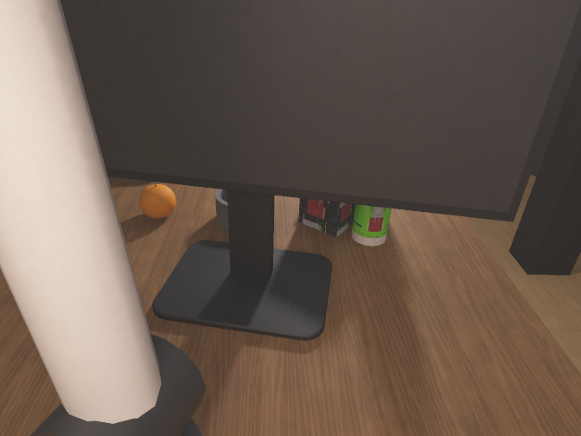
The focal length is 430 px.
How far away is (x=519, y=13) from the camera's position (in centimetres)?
37.4

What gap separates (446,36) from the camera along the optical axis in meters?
0.392

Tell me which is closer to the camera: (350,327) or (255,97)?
(255,97)

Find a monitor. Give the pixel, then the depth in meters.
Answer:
(317, 122), 0.452 meters

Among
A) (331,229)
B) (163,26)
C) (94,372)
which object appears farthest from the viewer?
(331,229)

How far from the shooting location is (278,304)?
547mm

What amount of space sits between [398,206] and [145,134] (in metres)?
0.302

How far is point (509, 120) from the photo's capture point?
1.378ft

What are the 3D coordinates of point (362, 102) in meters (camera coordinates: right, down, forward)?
(0.074, -0.118, 0.434)

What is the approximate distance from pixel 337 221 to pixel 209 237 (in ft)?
0.683

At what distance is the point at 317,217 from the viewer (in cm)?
70.9

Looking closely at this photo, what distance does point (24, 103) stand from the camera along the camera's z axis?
180mm

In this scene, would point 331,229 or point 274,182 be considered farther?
point 331,229

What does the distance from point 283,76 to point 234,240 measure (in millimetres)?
224

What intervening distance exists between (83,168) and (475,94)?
1.180 ft

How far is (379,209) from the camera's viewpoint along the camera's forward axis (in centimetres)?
65.2

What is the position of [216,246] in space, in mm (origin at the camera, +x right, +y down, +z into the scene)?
(-113, 44, 650)

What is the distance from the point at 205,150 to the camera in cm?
49.1
